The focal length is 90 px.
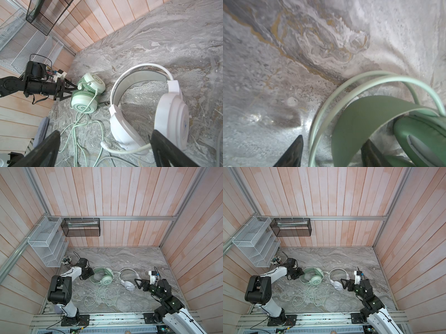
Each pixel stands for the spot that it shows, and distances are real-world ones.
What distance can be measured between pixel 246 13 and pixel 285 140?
11.5 centimetres

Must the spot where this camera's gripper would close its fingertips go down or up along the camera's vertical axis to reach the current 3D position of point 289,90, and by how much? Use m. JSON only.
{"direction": "up", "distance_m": 0.046}

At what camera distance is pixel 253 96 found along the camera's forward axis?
0.08 m

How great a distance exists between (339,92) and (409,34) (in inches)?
5.04

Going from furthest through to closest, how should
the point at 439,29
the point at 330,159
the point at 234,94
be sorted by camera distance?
the point at 439,29 → the point at 330,159 → the point at 234,94

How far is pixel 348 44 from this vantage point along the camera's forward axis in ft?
0.35

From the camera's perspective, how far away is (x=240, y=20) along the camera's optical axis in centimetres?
6.8

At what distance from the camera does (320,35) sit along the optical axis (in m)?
0.09

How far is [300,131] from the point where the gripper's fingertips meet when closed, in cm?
3.9

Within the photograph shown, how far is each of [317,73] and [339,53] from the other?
0.03 m

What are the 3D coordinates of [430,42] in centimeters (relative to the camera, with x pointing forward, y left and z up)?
(16.3, -15.9, 6.4)

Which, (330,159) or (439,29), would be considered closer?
(330,159)

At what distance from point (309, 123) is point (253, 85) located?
0.220 ft

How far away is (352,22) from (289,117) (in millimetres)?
117

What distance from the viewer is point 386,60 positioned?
0.13 meters

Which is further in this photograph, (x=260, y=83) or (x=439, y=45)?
(x=439, y=45)

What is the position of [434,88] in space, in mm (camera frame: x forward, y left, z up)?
(210, -217, -11)

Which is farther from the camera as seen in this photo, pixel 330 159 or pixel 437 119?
pixel 330 159

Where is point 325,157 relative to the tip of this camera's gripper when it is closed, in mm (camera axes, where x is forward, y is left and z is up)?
(40, 10, -47)

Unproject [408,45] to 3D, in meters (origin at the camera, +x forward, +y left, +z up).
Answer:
(0.144, -0.109, 0.053)

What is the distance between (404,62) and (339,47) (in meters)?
0.12

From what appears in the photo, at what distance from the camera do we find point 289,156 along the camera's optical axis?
6.0 cm

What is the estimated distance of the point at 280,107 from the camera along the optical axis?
0.304ft

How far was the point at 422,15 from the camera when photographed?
14.0cm

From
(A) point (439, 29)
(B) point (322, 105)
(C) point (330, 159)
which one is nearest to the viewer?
(B) point (322, 105)

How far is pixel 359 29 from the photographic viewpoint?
0.11m

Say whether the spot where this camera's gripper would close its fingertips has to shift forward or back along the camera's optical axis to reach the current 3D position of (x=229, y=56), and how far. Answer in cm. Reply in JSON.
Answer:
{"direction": "back", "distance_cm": 2.3}
